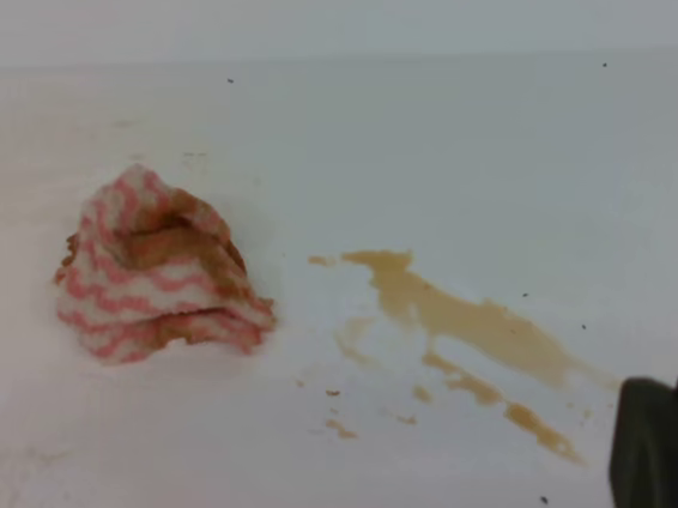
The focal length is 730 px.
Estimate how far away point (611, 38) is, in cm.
71.5
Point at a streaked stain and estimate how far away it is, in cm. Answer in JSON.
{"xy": [468, 321], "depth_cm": 41.2}
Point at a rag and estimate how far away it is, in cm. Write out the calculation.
Position in the image: (149, 268)
Endpoints: (85, 348), (226, 226)
Size in the image = sqrt((226 - 85)**2 + (348 - 226)**2) = 186 px
True size ~ 9.6 cm
Depth = focal length * true size / size in the image = 730 * 9.6 / 186 = 37.7 cm
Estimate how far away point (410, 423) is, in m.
0.353
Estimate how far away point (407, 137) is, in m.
0.564
